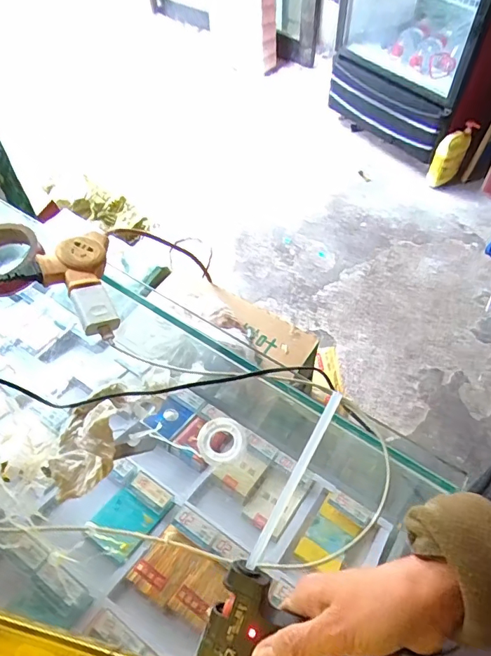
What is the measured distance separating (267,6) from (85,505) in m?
2.189

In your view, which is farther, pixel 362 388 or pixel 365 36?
pixel 365 36

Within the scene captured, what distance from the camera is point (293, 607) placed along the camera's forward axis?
0.318 metres

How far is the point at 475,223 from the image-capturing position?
1742 mm

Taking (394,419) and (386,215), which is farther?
(386,215)

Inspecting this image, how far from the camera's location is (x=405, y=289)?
1544 mm

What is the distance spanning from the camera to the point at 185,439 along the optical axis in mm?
644

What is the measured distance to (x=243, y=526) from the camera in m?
0.584

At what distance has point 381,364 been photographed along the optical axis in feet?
4.614

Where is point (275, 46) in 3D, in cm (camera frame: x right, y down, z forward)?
(13.7, -129.6, 211.0)

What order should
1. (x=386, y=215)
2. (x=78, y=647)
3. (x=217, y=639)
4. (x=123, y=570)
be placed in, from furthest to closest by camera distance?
1. (x=386, y=215)
2. (x=123, y=570)
3. (x=78, y=647)
4. (x=217, y=639)

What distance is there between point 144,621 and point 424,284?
1368 mm

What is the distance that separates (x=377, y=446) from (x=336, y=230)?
1.301 m

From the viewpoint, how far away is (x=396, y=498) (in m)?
0.624

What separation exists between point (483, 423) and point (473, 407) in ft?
0.179

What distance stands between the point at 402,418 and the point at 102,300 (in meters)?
1.039

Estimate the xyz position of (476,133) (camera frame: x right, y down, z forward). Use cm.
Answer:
(90.1, -75.9, 178.6)

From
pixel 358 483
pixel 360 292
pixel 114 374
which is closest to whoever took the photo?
pixel 358 483

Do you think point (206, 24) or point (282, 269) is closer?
point (282, 269)

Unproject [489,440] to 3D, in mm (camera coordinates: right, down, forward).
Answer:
(676, 309, 1267)

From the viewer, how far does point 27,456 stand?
0.457 m

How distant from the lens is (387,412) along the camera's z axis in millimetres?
1326

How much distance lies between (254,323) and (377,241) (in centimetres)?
100.5
